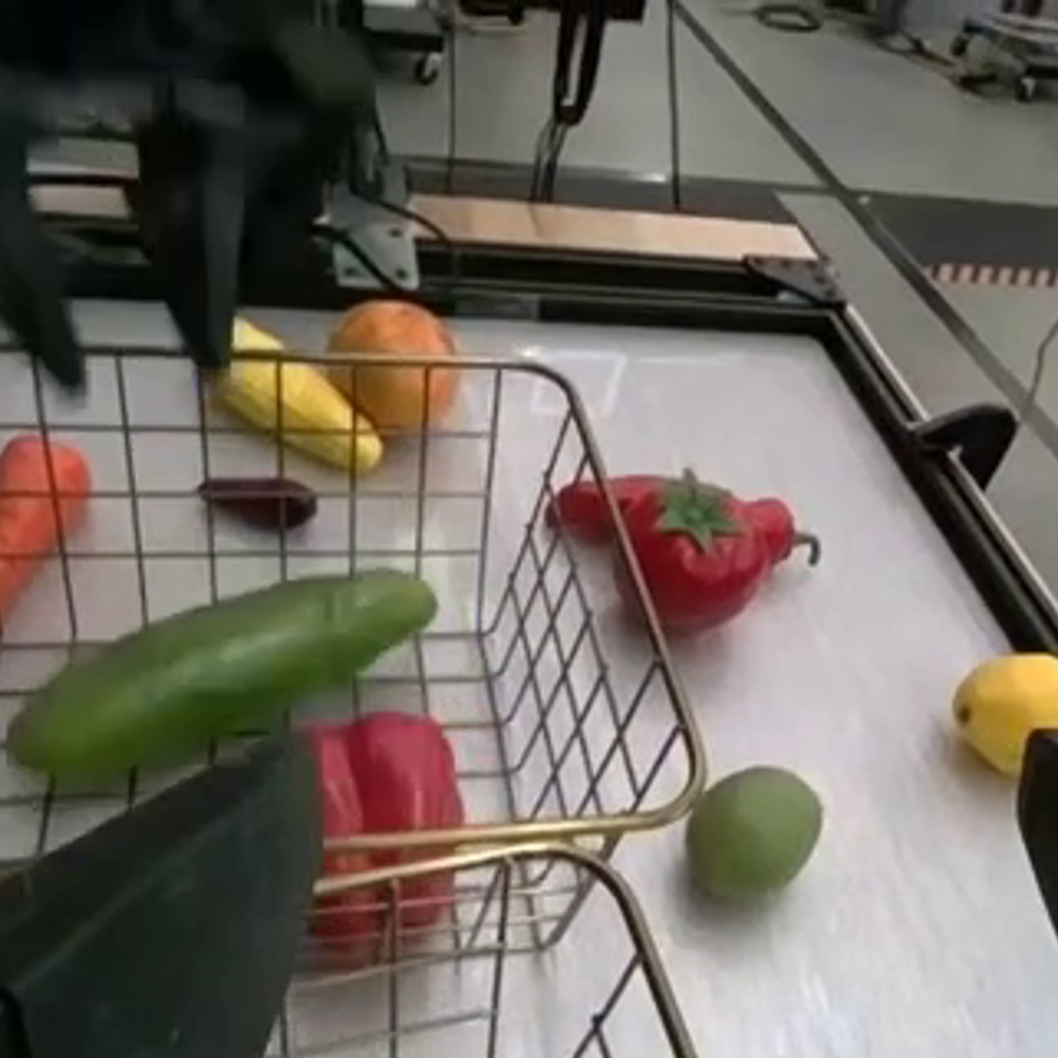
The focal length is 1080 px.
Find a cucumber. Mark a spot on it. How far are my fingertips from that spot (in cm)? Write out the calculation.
Where the fingertips would meet: at (679, 782), depth ≈ 10.9 cm
Cucumber: at (219, 674), depth ≈ 38.7 cm
Ahead = object depth − fingertip depth = 38.7 − 10.9 = 27.8 cm
Right of the fingertips ≈ -13.9 cm
Down from the fingertips ≈ 0.8 cm
Total distance = √(ahead² + right² + down²) = √(27.8² + (-13.9)² + 0.8²) = 31.1 cm
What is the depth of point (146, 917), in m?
0.071
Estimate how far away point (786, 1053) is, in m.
0.365
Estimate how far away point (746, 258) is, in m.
0.776
